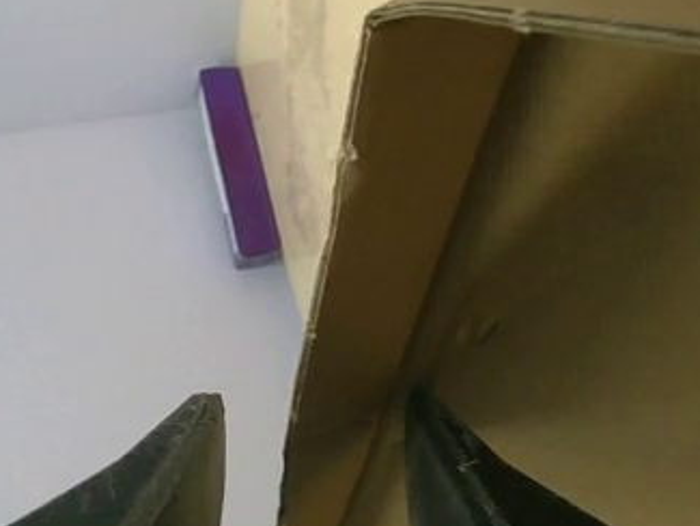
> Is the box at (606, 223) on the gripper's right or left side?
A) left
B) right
B
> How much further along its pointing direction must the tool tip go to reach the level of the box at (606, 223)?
1.6 cm
